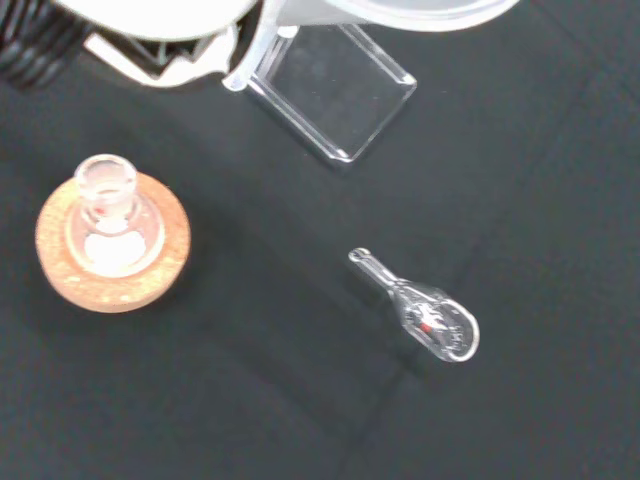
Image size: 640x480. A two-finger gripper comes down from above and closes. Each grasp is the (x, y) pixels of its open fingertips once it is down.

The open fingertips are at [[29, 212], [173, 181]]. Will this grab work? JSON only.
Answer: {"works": true}

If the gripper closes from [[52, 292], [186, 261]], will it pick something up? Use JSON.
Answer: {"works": false, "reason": "slips"}

